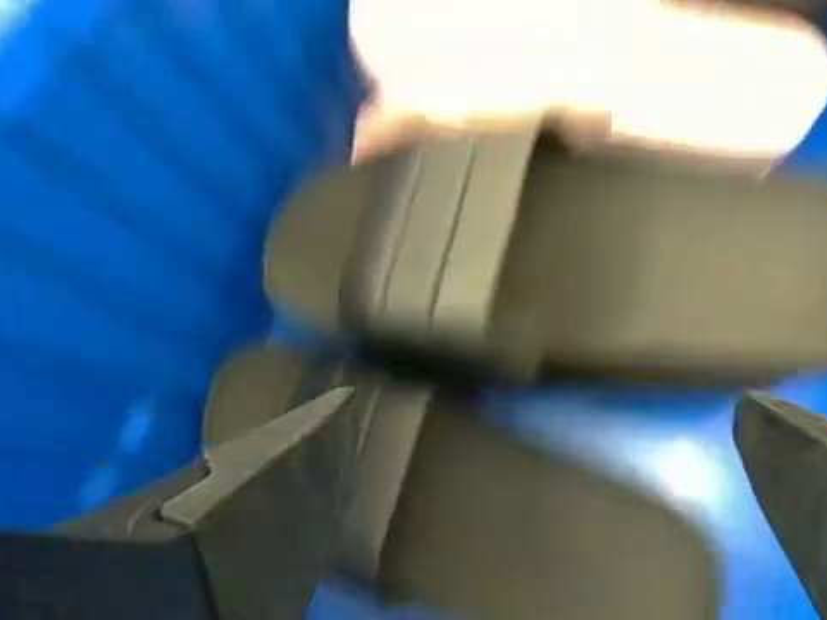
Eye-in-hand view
Taken left-right from the claw, the black slide located at 516,259 is located 0.4 centimeters to the left.
In gripper coordinates, the offset from the fingertips to the bin located at 143,112 is 13.7 centimeters to the left, 5.6 centimeters up and 11.2 centimeters forward.
The remaining forward travel before the fingers are even with the black slide located at 516,259 is 13.4 centimeters.
